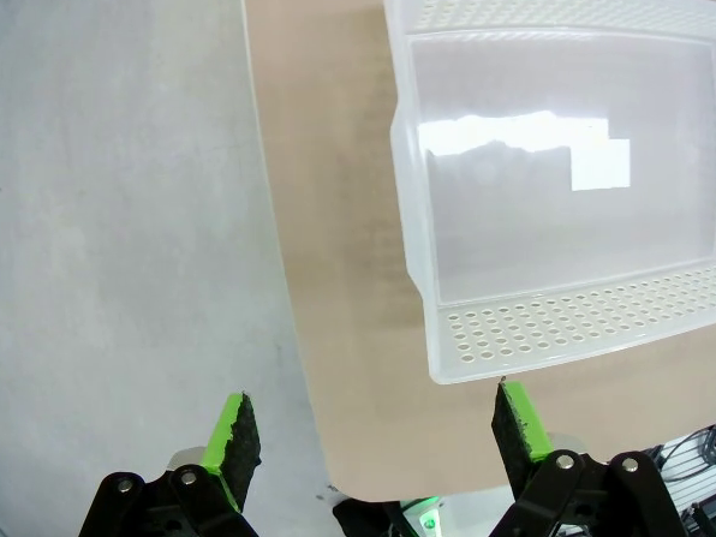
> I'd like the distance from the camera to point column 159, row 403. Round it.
Somewhere near 140 centimeters.
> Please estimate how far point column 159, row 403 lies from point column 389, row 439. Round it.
My estimate is 133 centimeters.
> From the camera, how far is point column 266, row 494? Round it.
About 153 centimeters.
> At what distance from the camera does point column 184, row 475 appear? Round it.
The camera is 11 centimeters from point column 184, row 475.
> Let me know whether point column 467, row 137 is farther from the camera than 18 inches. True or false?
false
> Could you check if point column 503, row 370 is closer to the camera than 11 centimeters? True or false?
false
